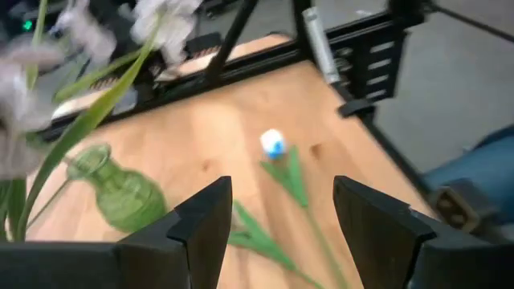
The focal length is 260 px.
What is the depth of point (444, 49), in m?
1.866
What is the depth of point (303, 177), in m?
0.370
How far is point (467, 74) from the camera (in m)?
1.638
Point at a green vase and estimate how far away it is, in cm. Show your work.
Location: (116, 189)
Edge pixels: (96, 203), (135, 170)
Size in pixels = √((135 - 96)² + (203 - 170)²) = 51 px
Physical size ≈ 5.9 cm
Distance from the camera = focal length · physical size / size in pixels = 260 · 5.9 / 51 = 30.1 cm
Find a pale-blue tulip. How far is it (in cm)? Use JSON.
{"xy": [273, 144], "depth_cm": 38.4}
